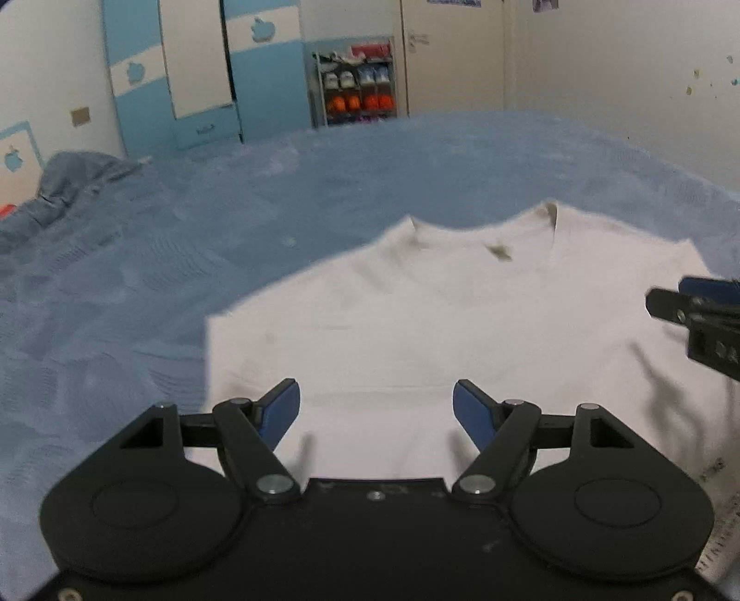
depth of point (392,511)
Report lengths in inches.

2.1

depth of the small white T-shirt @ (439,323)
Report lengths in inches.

9.2

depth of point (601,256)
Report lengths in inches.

10.7

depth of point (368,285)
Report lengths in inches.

10.6

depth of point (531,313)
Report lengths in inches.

9.1

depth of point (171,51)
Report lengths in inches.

46.2

